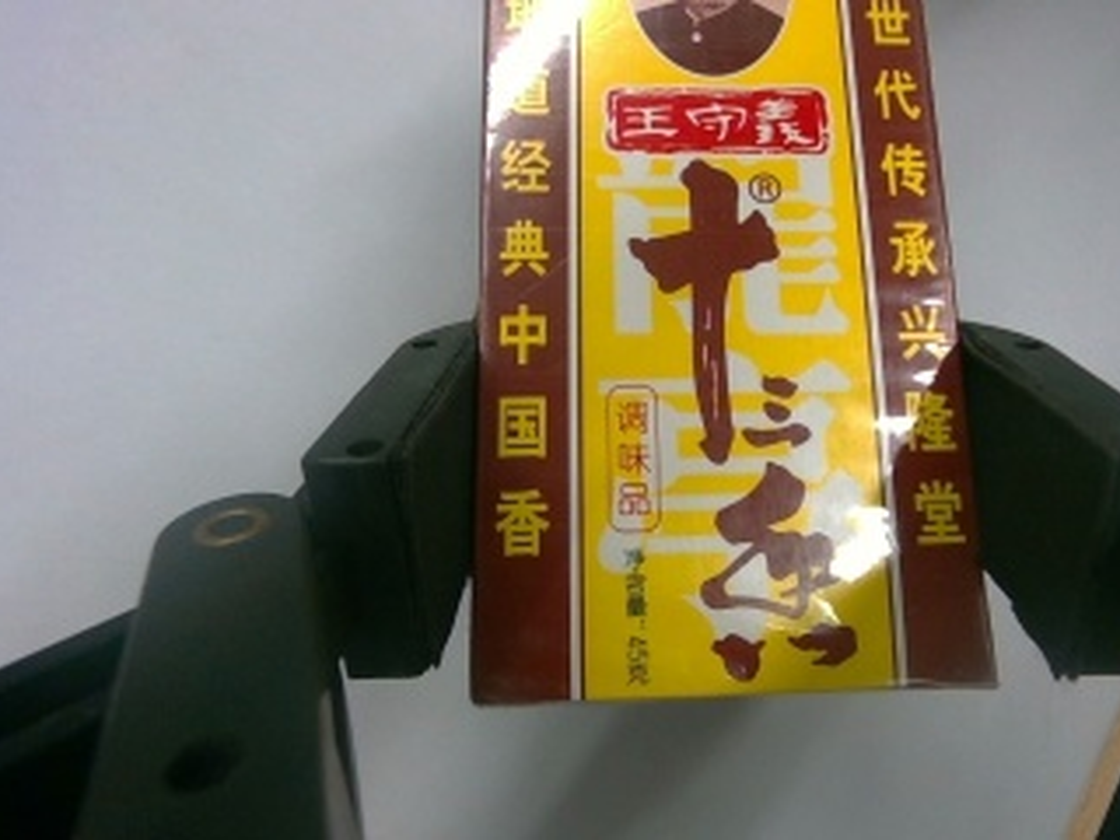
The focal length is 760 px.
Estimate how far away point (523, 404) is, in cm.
7.8
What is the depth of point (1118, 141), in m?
0.19
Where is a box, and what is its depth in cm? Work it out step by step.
Position in the image: (726, 526)
Edges: (481, 351), (953, 351)
Apparent size = 953 - 481 = 472 px
Physical size ≈ 5.0 cm
Distance = focal length × physical size / apparent size = 760 × 5.0 / 472 = 8.1 cm
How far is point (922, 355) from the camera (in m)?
0.08
